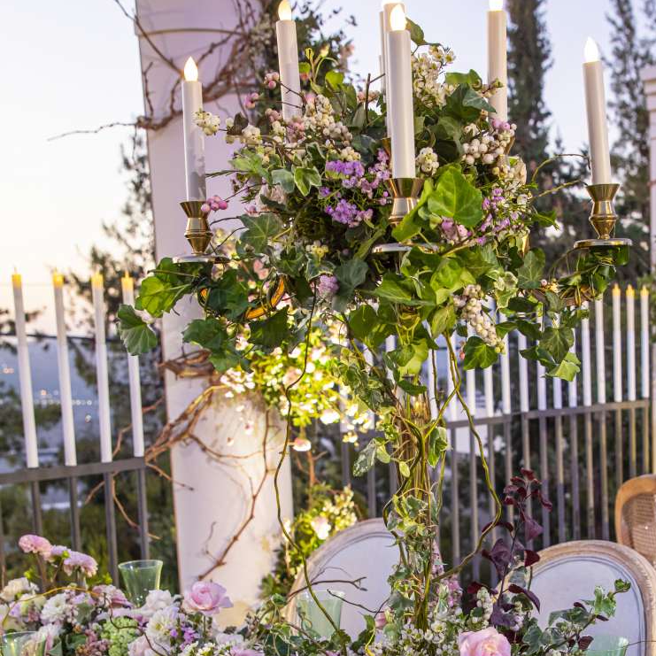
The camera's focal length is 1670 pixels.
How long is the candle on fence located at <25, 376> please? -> close to 0.40 m
